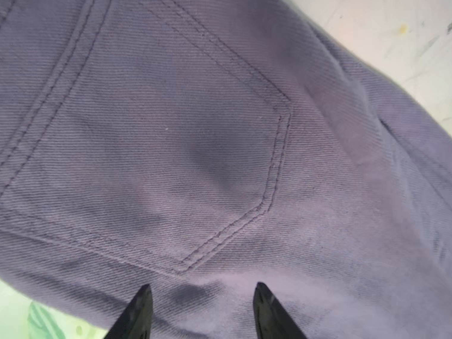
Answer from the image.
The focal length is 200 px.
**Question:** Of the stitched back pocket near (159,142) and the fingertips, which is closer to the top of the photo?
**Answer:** the stitched back pocket near (159,142)

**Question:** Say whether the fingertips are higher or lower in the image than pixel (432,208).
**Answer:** lower

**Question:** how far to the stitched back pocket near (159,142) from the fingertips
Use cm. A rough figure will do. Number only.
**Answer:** 8

